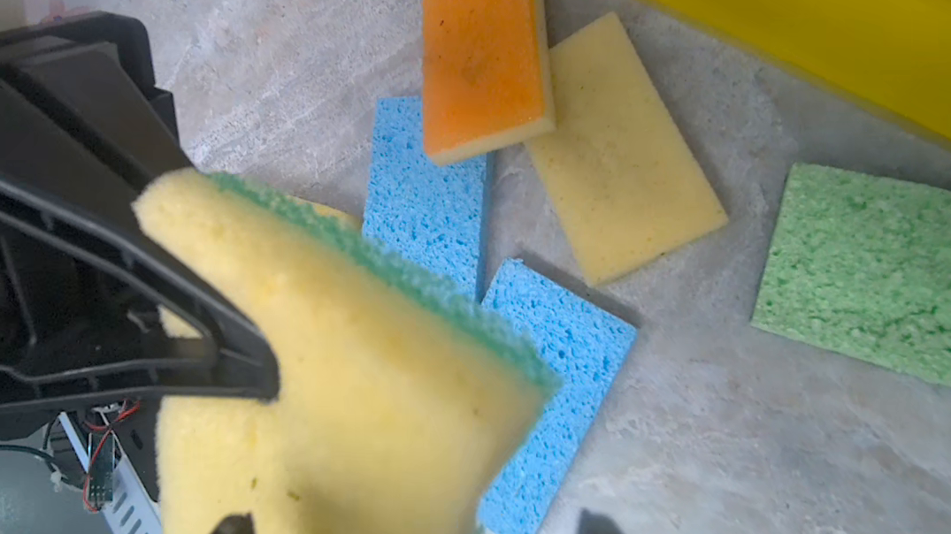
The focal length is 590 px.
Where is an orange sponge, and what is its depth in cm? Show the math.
Position in the image: (485, 16)
Endpoints: (424, 54), (547, 43)
Span in pixels = √((547 − 424)² + (54 − 43)²) = 123 px
Real span ≈ 7.0 cm
Distance = focal length × real span / span in pixels = 590 × 7.0 / 123 = 33.6 cm
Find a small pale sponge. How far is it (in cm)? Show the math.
Position in the image: (632, 196)
Endpoints: (557, 44), (659, 255)
Span in pixels = √((659 − 557)² + (255 − 44)²) = 234 px
Real span ≈ 11.5 cm
Distance = focal length × real span / span in pixels = 590 × 11.5 / 234 = 29.0 cm
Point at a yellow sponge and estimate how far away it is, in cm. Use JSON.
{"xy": [361, 465], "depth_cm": 8.7}
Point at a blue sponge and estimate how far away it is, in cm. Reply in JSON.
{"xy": [425, 207], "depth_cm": 34.1}
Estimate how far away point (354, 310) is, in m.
0.082
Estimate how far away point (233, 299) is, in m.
0.094
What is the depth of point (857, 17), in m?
0.266
